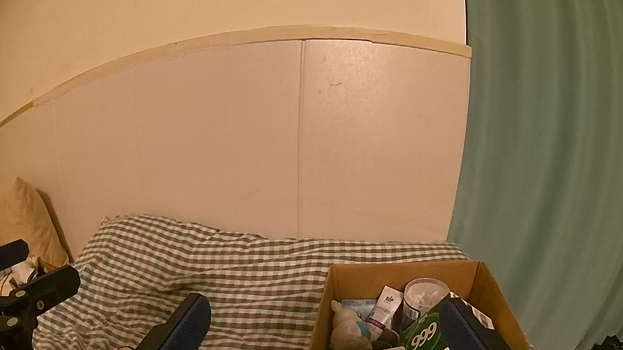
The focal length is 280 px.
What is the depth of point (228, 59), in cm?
44.5
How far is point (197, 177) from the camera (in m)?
0.538
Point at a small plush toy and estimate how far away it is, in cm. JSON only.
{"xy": [349, 333], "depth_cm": 28.8}
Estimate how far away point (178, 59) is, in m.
0.442
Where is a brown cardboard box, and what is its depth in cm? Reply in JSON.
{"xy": [468, 279], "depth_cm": 34.5}
